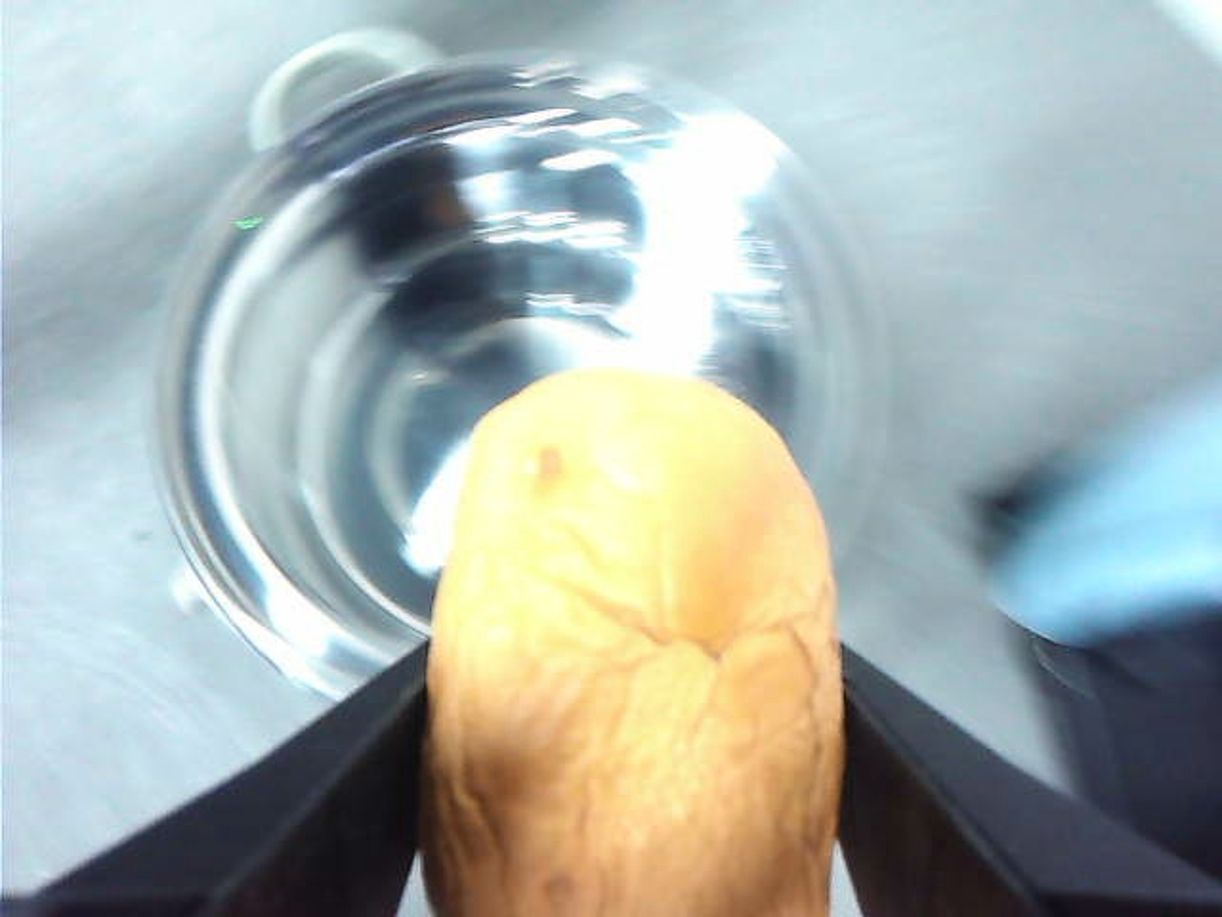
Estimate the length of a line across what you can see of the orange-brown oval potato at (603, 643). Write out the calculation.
Actual span ≈ 4.5 cm
Endpoints: (434, 643), (837, 643)
Span in the image = 837 − 434 = 403 px
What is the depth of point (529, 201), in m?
0.35
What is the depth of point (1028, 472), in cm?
43.2
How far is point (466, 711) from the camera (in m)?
0.09
